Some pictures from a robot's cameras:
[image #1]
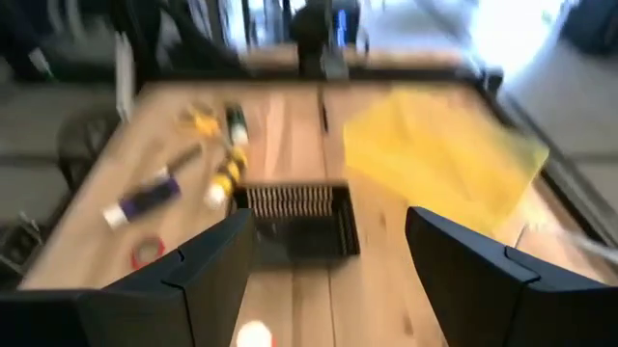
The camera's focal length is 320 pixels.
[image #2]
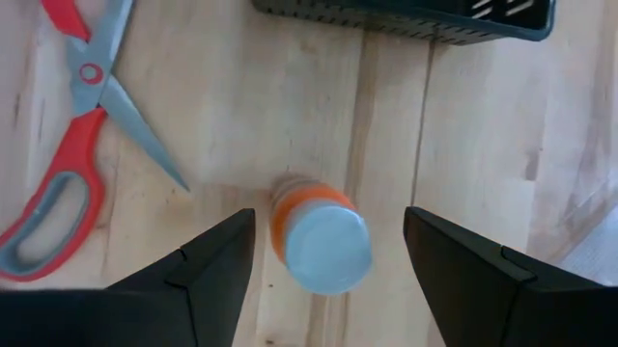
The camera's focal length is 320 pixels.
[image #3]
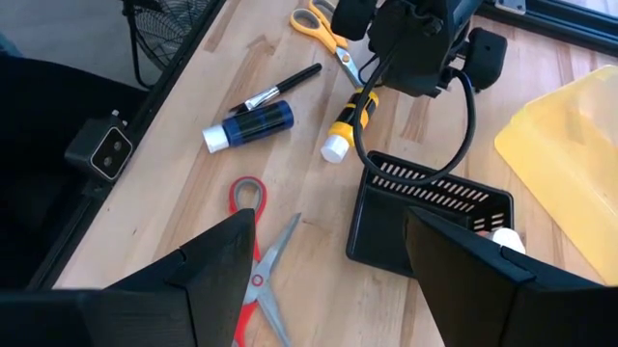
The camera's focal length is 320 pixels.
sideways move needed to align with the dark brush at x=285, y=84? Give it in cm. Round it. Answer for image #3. 4 cm left
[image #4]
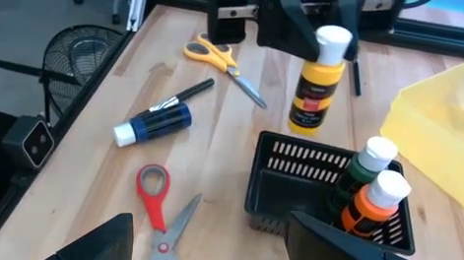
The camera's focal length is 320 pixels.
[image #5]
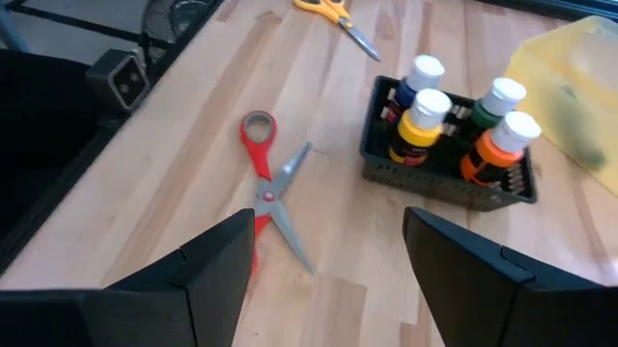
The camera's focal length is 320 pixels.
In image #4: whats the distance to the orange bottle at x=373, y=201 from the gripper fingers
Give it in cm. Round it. 23 cm
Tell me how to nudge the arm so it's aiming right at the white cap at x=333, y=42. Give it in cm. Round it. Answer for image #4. 10 cm right, 7 cm up
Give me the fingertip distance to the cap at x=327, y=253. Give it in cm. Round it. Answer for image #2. 2 cm
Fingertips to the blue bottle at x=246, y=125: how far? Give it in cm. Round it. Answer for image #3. 25 cm
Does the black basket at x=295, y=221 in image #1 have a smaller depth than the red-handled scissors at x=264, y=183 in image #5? Nope
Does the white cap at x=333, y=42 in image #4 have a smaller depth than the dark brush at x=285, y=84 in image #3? Yep
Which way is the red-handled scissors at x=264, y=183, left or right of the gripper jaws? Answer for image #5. Left
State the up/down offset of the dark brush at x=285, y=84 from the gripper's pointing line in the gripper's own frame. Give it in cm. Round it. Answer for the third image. 2 cm up
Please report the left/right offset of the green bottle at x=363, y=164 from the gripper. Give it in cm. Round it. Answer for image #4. 16 cm right
